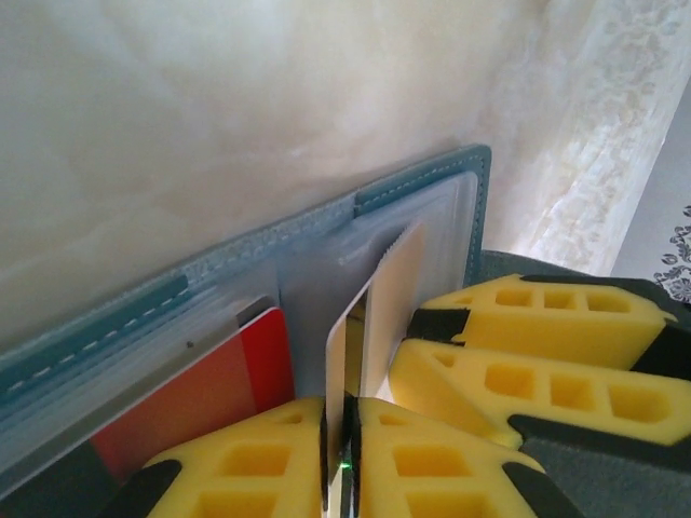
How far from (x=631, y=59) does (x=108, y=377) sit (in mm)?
283

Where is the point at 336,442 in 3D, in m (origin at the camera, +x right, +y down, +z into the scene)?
(0.000, 0.038, 0.088)

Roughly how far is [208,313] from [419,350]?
0.054 meters

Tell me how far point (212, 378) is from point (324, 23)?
6.6 centimetres

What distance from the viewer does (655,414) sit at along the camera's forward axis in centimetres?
8.1

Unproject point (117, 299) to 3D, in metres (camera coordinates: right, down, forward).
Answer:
(-0.034, 0.006, 0.065)

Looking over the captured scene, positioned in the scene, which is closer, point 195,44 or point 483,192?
point 195,44

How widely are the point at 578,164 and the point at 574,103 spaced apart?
0.163ft

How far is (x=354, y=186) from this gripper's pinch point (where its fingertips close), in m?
0.052

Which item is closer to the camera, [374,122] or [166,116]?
[166,116]

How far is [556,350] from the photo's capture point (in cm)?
11.4

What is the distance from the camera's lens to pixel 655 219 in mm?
481

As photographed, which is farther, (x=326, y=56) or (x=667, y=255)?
(x=667, y=255)

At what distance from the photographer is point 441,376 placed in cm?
9.5

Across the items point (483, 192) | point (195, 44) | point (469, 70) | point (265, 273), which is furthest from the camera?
point (483, 192)

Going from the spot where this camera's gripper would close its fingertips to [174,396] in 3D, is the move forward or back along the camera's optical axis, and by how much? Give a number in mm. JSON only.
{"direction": "back", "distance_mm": 25}

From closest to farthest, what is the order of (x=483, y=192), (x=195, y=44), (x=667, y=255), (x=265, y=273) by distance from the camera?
(x=195, y=44) → (x=265, y=273) → (x=483, y=192) → (x=667, y=255)

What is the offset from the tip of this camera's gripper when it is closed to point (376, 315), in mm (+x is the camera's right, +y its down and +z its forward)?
(8, -22, 2)

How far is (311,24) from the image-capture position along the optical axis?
73 mm

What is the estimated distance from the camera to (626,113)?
265 millimetres

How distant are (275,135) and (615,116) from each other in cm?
25.2

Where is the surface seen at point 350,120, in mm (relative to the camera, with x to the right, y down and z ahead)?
(2, -30, 89)

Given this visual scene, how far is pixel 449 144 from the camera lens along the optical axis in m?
0.121

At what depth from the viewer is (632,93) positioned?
256 mm

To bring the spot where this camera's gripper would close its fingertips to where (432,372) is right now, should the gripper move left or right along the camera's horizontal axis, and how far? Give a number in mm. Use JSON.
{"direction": "right", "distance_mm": 21}

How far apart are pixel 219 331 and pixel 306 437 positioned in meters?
0.023

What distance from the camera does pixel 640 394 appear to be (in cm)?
8.4
